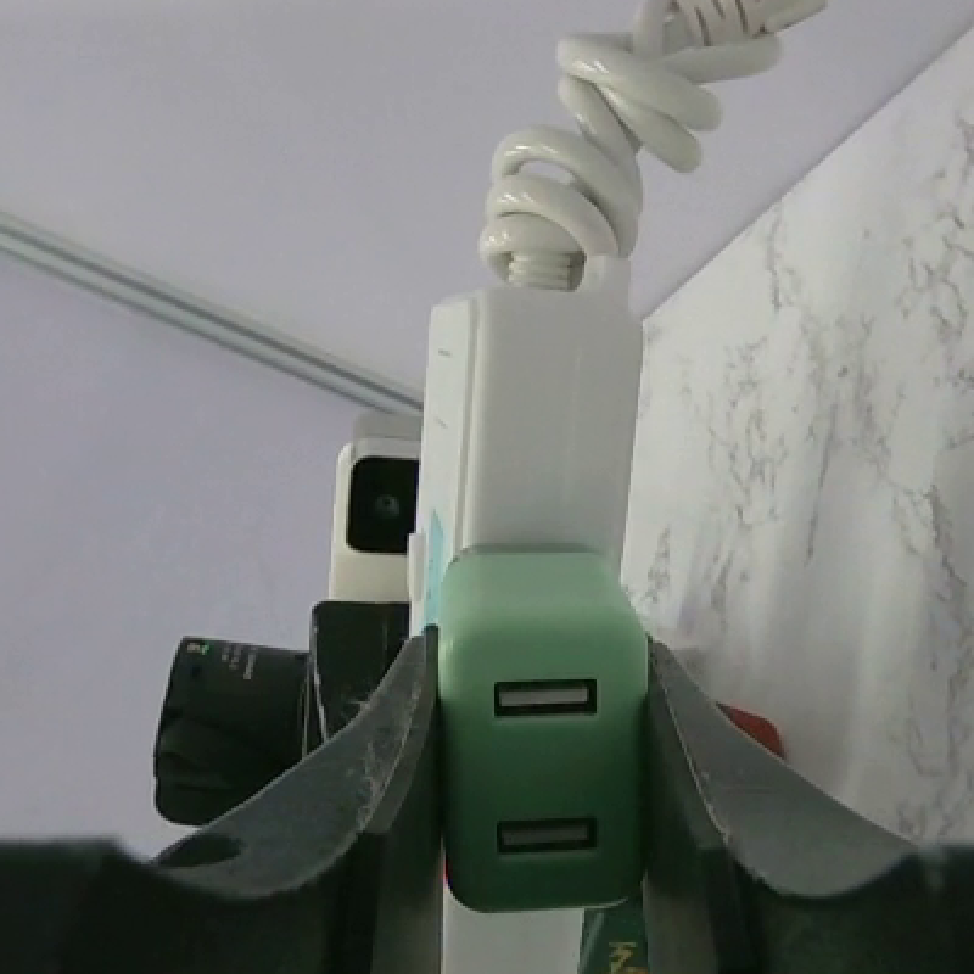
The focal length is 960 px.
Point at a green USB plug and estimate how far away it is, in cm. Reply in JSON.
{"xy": [546, 670], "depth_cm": 11.8}
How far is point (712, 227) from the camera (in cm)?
65.1
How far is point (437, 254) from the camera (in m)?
0.759
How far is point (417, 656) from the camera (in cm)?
13.2
